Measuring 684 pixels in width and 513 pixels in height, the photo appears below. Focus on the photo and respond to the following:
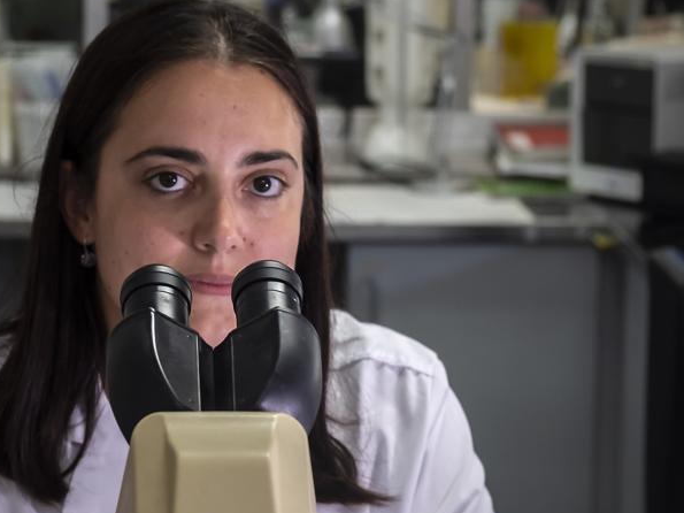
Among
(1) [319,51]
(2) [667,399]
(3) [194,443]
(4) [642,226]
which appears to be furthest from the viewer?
(1) [319,51]

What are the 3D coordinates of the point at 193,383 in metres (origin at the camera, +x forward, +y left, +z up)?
(0.97, 0.08, -0.07)

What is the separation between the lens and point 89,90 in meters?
1.48

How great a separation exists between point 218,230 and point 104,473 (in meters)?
0.26

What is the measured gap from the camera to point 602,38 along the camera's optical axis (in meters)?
4.85

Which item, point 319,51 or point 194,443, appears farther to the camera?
point 319,51

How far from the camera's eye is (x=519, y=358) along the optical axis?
3.36 meters

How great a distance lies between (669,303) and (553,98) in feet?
5.68

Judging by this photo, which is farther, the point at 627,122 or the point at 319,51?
the point at 319,51

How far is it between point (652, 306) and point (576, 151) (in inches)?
44.5

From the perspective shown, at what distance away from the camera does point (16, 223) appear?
128 inches

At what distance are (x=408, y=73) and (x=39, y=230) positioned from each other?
2.38 metres

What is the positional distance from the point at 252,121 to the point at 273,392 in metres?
0.49

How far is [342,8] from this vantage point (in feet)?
13.9

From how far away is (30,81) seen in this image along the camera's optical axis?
12.7 ft

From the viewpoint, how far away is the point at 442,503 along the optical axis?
1517mm

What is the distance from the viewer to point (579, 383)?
3368 mm

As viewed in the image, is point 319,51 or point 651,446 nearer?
point 651,446

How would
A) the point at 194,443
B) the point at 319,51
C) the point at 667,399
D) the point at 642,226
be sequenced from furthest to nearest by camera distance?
the point at 319,51
the point at 642,226
the point at 667,399
the point at 194,443

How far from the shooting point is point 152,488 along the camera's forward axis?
2.93ft

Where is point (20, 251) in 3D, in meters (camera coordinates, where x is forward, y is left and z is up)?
(3.58, 0.68, 0.01)

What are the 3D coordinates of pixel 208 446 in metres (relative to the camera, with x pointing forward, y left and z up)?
(0.89, 0.07, -0.10)

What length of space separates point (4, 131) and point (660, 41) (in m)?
1.46
